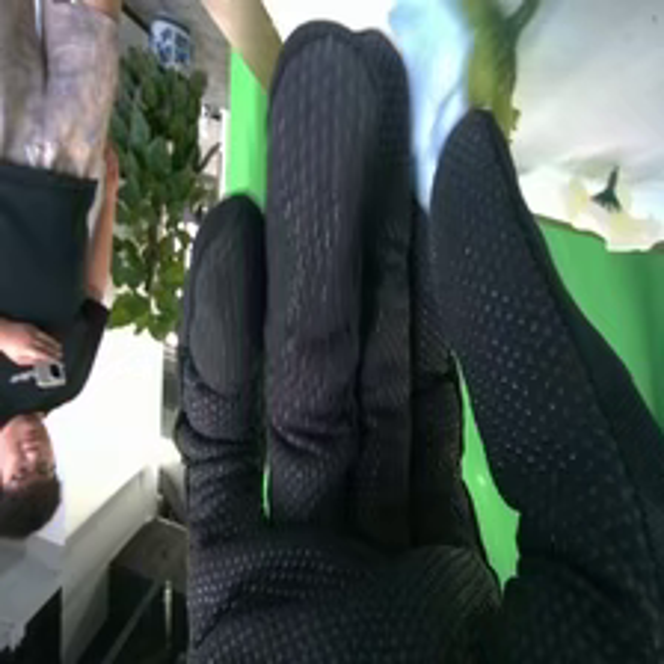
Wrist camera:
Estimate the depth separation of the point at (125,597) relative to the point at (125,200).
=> The gap is 1.5 feet.
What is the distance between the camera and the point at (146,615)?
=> I'd estimate 8.5 feet.
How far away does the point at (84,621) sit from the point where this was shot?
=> Approximately 9.1 feet.
